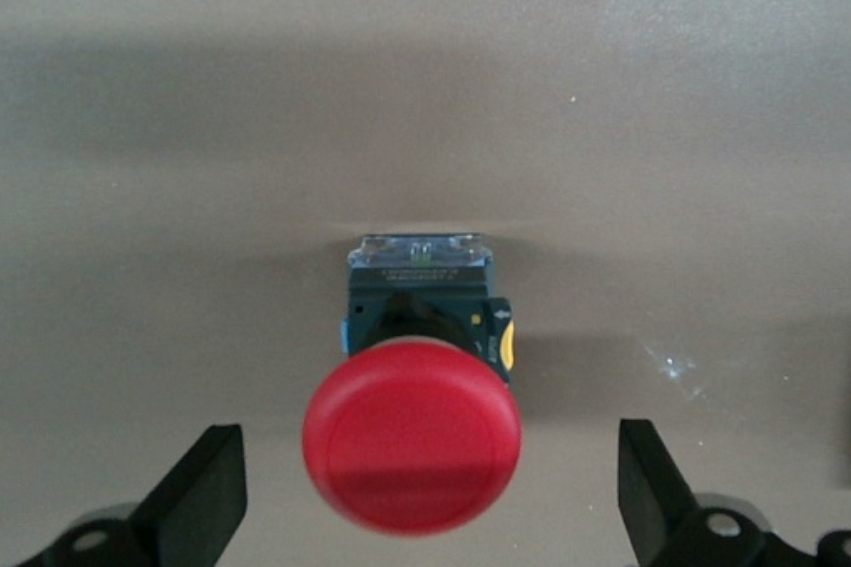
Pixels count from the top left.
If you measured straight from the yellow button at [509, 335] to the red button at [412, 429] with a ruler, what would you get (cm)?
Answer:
4.4 centimeters.
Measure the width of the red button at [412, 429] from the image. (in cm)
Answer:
3.8 centimeters.
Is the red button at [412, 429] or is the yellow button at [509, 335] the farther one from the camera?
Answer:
The yellow button.
